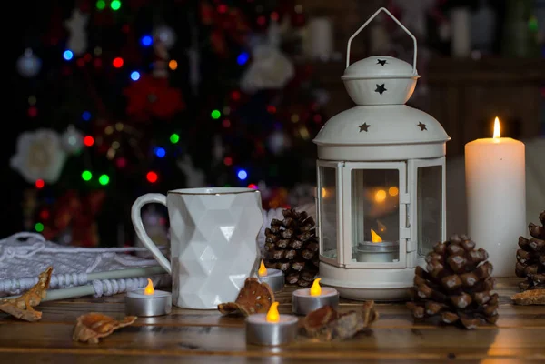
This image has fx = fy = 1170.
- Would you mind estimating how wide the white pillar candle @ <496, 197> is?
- Just about 5.3 centimeters.
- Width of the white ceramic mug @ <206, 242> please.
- Close to 9.9 centimeters.
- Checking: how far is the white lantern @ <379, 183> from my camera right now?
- The white lantern @ <379, 183> sits about 102.3 centimeters away.
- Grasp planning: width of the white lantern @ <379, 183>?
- About 10.7 centimeters.
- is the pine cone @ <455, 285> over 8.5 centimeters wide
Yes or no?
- no
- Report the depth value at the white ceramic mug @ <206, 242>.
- About 96.0 centimeters.
